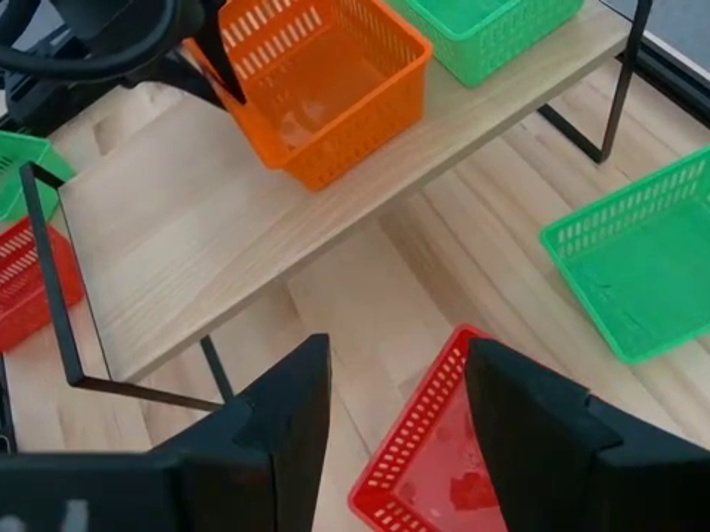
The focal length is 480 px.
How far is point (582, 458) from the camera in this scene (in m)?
0.062

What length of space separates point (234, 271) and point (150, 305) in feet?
0.217

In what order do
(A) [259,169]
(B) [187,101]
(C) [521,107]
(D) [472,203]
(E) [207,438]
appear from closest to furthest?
(E) [207,438], (C) [521,107], (A) [259,169], (B) [187,101], (D) [472,203]

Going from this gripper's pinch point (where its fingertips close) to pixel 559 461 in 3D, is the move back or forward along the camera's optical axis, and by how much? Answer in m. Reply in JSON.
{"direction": "back", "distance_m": 0.042}

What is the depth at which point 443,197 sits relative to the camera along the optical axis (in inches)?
18.12

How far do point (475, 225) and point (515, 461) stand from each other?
37.4cm

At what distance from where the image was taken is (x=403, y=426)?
34.7 centimetres

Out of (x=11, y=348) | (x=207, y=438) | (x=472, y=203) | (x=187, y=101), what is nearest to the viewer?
(x=207, y=438)

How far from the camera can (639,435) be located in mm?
62

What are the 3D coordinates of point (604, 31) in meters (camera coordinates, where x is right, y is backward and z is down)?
(0.159, -0.303, -0.149)

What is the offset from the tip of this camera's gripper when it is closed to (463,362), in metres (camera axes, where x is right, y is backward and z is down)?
(0.074, -0.267, 0.057)

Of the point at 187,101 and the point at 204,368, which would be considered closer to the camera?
the point at 187,101

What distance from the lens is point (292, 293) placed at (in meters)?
0.470

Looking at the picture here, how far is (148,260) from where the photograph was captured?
1.138ft

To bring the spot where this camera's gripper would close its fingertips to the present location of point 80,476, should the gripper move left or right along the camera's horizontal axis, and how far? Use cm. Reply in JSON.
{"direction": "left", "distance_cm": 3.1}

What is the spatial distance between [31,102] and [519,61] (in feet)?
0.955

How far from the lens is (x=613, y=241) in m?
0.393

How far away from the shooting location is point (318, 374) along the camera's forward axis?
8.5 cm

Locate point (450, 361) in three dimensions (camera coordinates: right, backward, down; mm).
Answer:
(72, -360, 72)

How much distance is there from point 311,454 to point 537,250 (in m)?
0.372

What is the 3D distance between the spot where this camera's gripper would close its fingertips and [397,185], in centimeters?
21.4

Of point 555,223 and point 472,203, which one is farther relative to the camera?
point 472,203

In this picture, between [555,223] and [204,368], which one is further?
[204,368]

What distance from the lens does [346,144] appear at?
0.955ft

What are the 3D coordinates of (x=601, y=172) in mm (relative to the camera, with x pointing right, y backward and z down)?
(218, -421, -83)

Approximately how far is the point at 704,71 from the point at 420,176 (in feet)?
1.009

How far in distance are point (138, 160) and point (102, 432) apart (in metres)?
0.276
